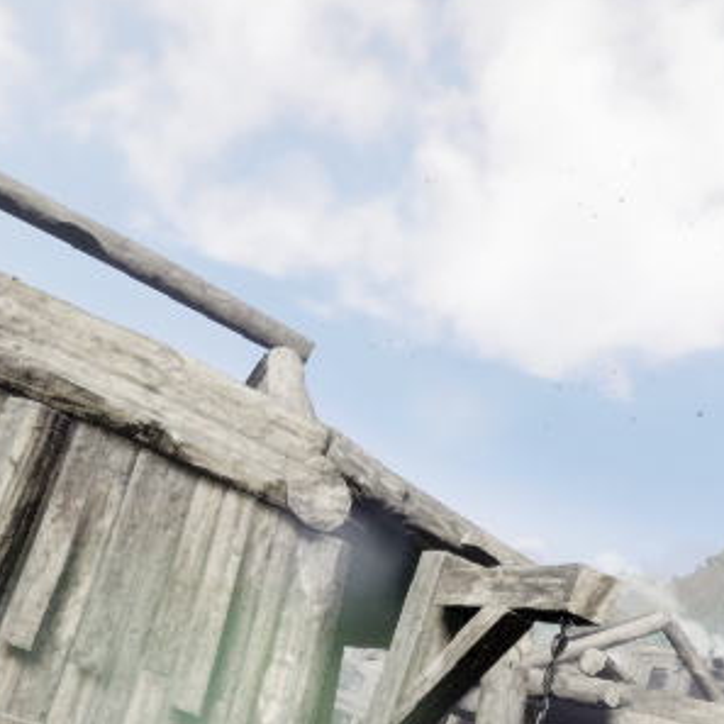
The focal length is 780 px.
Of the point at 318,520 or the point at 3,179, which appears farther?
the point at 3,179

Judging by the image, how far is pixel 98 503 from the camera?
569 centimetres

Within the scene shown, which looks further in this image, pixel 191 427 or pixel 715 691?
pixel 715 691

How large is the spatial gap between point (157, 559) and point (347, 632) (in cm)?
454

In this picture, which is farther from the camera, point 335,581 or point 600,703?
point 600,703

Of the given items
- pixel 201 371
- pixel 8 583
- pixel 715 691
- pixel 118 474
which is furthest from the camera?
pixel 715 691

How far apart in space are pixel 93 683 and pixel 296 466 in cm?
216

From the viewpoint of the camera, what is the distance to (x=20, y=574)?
5314 millimetres

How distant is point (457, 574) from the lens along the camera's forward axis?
3.79 metres

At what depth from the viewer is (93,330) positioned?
6.13 meters

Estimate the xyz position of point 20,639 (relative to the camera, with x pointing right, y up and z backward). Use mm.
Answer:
(-2264, -1876, -5089)

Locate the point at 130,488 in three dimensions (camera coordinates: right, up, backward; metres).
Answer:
(-1.71, -0.98, -5.81)

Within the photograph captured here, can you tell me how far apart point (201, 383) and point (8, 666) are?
246 centimetres

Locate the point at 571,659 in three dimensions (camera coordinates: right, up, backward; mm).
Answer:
(4960, -7077, -17345)

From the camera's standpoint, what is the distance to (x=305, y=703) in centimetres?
559

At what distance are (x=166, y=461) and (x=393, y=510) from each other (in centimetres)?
188

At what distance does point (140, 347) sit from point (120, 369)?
241 mm

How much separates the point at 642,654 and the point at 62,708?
3175cm

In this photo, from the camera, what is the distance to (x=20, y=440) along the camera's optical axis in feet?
18.1

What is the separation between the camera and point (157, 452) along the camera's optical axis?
599 centimetres

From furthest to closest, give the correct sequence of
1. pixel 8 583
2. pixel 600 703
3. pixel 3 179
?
pixel 600 703 > pixel 3 179 > pixel 8 583

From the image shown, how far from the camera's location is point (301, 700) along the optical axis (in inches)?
220

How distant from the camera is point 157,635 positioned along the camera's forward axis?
5.49 m
